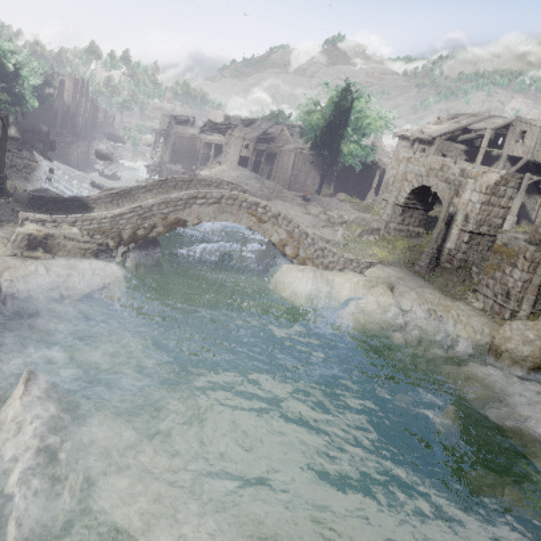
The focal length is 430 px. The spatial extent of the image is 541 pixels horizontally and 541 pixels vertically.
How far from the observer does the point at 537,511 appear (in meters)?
13.0

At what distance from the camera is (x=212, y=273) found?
24.4m

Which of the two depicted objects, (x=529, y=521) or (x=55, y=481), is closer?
(x=55, y=481)

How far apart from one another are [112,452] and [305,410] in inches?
263

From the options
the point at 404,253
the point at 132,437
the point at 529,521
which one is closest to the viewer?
the point at 132,437

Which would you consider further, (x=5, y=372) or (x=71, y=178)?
(x=71, y=178)

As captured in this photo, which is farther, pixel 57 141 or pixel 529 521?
pixel 57 141

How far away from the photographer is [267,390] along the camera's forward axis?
15.6 m

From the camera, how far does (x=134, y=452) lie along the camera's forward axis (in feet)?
35.1

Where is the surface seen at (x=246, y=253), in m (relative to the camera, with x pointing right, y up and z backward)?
(-1.72, 1.28, -28.54)

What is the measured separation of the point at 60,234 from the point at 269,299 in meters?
10.7

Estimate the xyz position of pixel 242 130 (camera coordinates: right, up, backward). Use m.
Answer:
(-4.65, 22.86, -66.87)

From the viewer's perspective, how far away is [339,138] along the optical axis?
4789cm

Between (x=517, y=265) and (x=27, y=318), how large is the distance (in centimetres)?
2149

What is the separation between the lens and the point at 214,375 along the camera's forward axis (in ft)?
50.7

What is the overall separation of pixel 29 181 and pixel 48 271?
18722mm

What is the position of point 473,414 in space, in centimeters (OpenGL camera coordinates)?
(671, -468, -1647)

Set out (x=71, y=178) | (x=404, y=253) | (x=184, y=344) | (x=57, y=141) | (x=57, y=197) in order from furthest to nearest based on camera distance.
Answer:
(x=57, y=141), (x=71, y=178), (x=404, y=253), (x=57, y=197), (x=184, y=344)

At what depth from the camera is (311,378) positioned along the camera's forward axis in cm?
1688

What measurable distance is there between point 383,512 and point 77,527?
7.32 m

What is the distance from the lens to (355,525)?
11.4 metres

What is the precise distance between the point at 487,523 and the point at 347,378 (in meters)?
5.91

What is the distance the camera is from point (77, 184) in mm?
38155
